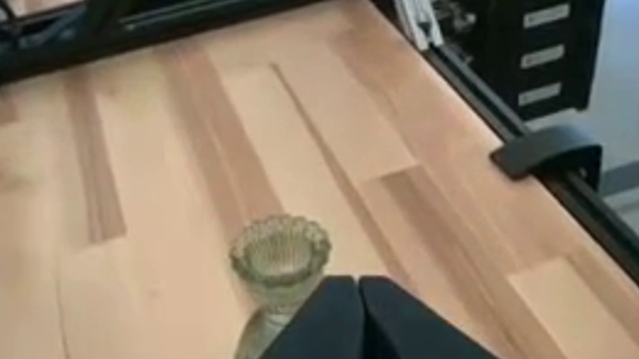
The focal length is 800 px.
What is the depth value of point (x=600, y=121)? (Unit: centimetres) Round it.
about 185 centimetres
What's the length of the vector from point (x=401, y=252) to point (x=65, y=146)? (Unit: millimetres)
about 259 millimetres
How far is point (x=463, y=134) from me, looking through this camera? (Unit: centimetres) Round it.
about 51 centimetres
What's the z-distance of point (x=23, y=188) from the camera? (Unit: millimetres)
about 516 millimetres
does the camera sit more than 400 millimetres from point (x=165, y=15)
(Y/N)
Y
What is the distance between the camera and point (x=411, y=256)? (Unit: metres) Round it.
about 0.43 metres
